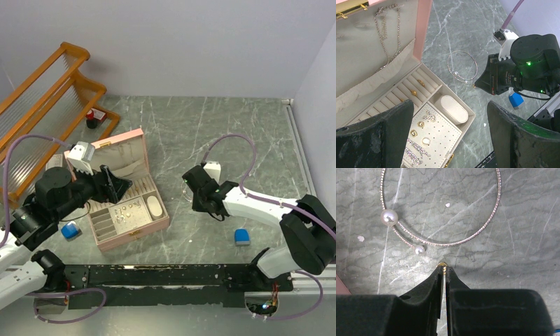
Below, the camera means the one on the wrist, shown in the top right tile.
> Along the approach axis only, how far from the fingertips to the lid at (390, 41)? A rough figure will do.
11 centimeters or so.
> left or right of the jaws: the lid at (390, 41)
Should be left.
